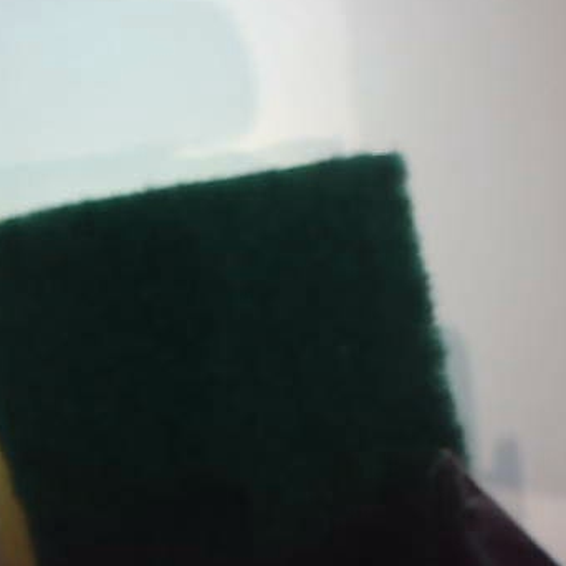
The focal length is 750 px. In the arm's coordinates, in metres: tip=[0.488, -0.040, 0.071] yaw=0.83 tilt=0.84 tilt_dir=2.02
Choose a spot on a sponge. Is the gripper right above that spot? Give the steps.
Sponge: pixel (201, 369)
Where the gripper would land: (140, 490)
Gap right in the image ~ 0.007 m
Gap up in the image ~ 0.015 m
Image right, in the arm's axes = (cos(yaw), sin(yaw)) = (cos(0.83), sin(0.83)) = (0.675, 0.738)
Image up, in the arm's axes = (-sin(yaw), cos(yaw)) = (-0.738, 0.675)
Move = gap right * image right + gap up * image up = 0.007 * (0.675, 0.738) + 0.015 * (-0.738, 0.675) = (-0.006, 0.015) m
New position = tip + move = (0.488, -0.040) + (-0.006, 0.015) = (0.482, -0.025) m
Distance to move = sqrt((-0.006)**2 + 0.015**2) = 0.016 m
Lined up (within 0.02 m)? 0.016 < 0.02, so yes
